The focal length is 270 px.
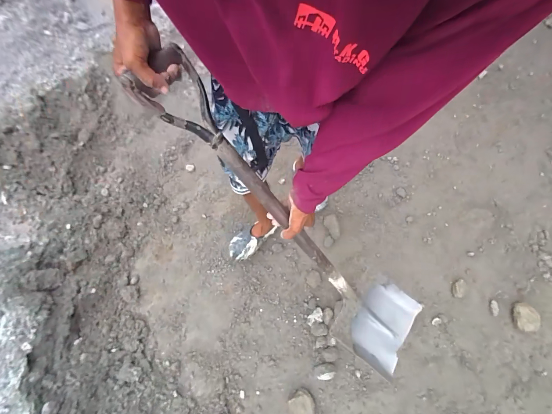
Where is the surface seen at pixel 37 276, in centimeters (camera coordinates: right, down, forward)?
(-97.2, 28.5, 110.7)

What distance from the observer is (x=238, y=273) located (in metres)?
1.242

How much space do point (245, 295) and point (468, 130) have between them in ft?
4.443

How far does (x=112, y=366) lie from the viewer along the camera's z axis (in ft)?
3.646

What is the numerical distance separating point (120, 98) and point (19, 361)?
51.16 inches

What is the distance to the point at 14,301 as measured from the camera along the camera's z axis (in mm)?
1006

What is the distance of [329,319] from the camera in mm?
1138

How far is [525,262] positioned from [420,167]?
62.0 centimetres

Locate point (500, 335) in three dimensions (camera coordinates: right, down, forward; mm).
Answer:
(965, 554, 1167)

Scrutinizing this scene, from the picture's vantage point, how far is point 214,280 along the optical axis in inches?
48.75

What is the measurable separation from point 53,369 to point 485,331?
1.751 meters

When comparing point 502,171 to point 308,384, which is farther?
point 502,171

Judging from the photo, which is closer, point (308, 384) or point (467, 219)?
point (308, 384)

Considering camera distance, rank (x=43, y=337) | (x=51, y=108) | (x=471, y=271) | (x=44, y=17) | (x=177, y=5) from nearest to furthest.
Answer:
(x=177, y=5) < (x=43, y=337) < (x=471, y=271) < (x=51, y=108) < (x=44, y=17)

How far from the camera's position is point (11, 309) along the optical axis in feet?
3.249

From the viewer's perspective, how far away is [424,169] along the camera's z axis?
1305mm

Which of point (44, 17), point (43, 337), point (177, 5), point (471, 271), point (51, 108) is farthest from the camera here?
point (44, 17)

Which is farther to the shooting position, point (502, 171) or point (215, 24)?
point (502, 171)

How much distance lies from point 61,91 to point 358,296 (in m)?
1.817

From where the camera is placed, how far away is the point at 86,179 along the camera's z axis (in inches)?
54.91

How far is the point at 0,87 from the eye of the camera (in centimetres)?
148.2

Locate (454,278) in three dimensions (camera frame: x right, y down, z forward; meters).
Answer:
(0.785, 0.314, 1.195)

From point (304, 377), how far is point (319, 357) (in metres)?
0.105
